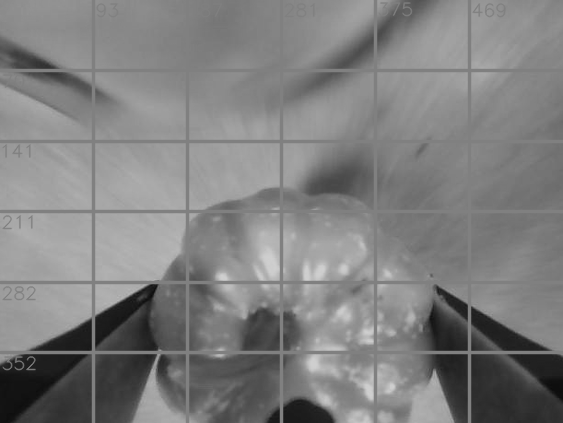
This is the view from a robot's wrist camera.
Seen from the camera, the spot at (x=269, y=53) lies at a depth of 7.5 inches.
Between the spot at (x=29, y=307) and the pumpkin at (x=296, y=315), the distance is 6.8 inches.
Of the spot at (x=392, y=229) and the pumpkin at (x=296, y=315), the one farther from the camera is the spot at (x=392, y=229).
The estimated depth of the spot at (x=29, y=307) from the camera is 8.3 inches.
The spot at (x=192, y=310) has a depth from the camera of 3.9 inches.
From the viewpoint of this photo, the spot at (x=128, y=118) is 7.8 inches away.
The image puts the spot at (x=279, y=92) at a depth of 7.5 inches.
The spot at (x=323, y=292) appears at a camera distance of 3.8 inches.
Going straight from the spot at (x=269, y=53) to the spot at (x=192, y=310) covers 5.2 inches.
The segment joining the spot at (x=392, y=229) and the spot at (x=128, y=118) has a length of 5.3 inches.
